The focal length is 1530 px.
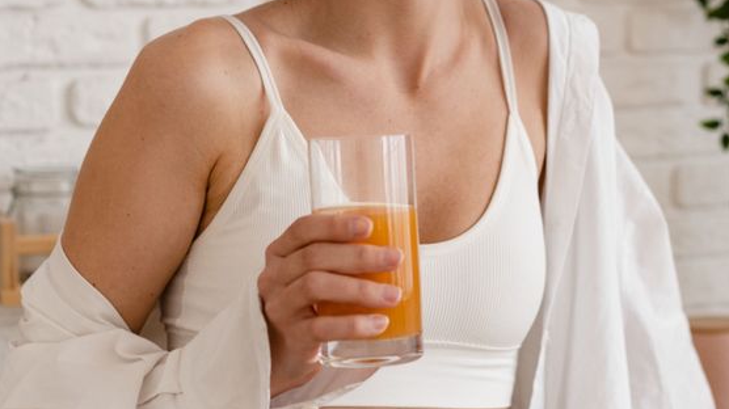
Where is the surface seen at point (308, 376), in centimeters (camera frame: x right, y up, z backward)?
(-4, -13, -115)

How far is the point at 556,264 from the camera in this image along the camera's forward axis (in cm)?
148

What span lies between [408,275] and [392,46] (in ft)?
1.29

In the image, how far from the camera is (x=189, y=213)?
1273mm

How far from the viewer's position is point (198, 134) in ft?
4.13

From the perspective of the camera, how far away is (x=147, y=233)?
4.13ft

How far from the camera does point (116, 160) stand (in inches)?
49.1

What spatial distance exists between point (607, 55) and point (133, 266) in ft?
3.44

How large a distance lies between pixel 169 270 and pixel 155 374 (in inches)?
3.9

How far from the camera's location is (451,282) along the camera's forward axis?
52.8 inches

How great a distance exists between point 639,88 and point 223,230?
102cm

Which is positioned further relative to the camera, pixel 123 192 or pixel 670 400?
pixel 670 400

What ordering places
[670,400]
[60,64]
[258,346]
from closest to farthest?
1. [258,346]
2. [670,400]
3. [60,64]

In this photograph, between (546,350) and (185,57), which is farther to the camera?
(546,350)

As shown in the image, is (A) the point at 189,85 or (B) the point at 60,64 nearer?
(A) the point at 189,85

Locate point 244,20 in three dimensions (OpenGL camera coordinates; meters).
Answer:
(-0.10, 0.16, -1.35)

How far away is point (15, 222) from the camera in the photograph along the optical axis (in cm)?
179

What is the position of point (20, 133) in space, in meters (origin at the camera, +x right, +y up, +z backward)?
(-0.41, 0.09, -1.90)

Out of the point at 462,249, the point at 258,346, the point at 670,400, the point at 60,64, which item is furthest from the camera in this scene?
the point at 60,64

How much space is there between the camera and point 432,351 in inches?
53.7

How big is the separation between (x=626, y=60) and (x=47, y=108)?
793mm

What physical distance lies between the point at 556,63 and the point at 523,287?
249 mm

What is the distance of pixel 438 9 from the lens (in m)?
1.42
